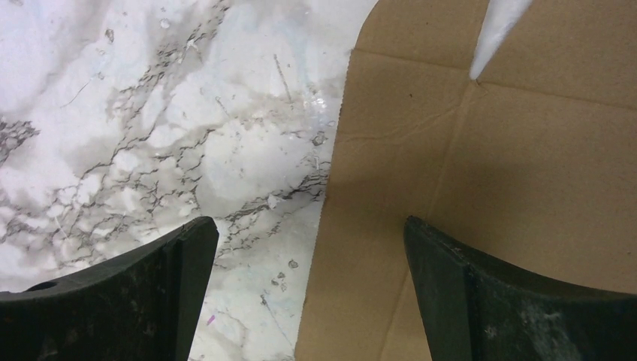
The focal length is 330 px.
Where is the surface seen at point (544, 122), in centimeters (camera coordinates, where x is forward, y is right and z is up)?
(12.3, 8.6, 2.3)

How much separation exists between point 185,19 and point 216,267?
0.14 metres

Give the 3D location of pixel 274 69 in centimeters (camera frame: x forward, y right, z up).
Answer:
(15.5, -2.2, 5.4)

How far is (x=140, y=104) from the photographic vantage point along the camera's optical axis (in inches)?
7.46

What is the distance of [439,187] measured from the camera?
5.68 inches

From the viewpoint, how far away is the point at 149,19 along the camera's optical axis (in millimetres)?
172

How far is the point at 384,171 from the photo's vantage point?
0.15 meters

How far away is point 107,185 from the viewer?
0.22 metres

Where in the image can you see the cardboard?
[489,173]

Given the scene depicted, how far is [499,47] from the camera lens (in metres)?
0.12

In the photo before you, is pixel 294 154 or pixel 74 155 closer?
pixel 294 154

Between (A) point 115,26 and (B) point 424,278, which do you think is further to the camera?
(A) point 115,26

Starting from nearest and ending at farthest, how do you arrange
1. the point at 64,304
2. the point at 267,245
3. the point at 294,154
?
1. the point at 64,304
2. the point at 294,154
3. the point at 267,245

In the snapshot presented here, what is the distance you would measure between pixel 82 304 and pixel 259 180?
0.368ft

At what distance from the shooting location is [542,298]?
2.22 inches

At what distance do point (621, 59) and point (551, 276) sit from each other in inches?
3.43

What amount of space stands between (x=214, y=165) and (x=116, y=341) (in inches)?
4.55

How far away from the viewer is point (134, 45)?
18.0 cm
